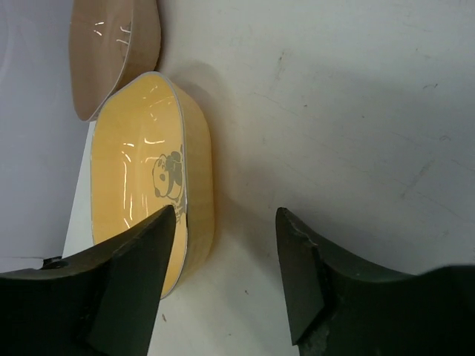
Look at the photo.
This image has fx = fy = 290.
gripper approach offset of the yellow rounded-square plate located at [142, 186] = 6.4 centimetres.
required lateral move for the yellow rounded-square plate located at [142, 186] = Left.
